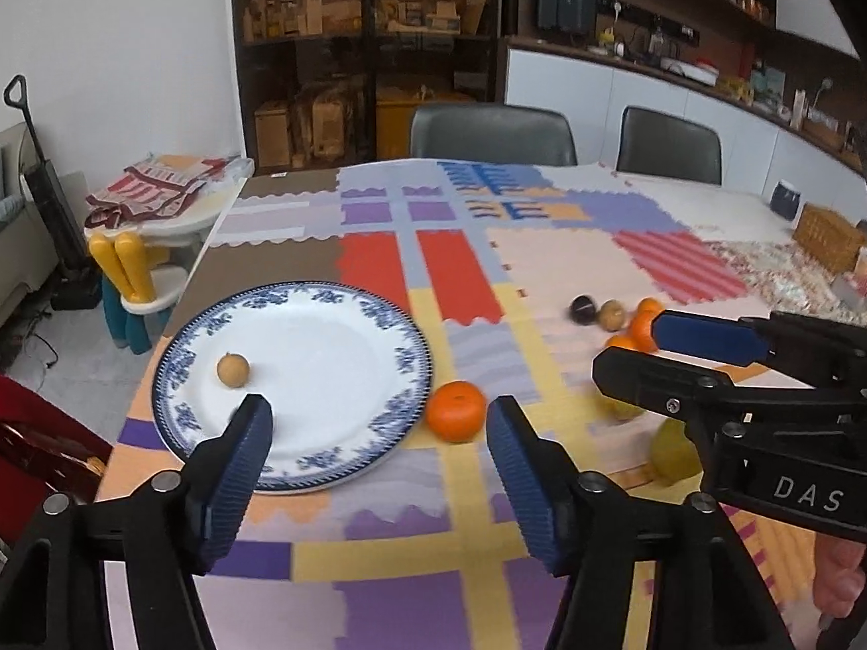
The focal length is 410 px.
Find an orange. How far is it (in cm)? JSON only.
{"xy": [455, 411], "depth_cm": 24.5}
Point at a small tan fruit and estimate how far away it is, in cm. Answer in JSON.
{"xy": [234, 369], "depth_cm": 27.5}
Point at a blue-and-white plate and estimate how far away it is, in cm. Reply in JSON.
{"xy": [341, 363], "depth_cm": 31.7}
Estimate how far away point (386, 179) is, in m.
0.645
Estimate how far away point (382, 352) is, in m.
0.321
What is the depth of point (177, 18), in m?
1.150
